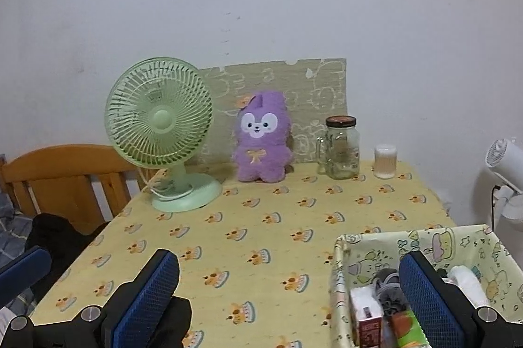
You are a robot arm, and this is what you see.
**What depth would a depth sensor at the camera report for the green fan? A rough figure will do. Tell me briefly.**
Close to 46 centimeters.

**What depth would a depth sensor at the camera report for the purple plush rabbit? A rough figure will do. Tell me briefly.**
Close to 67 centimeters.

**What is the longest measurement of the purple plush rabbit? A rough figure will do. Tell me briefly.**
22 centimeters, roughly.

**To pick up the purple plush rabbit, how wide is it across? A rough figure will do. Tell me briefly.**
It measures about 12 centimeters.

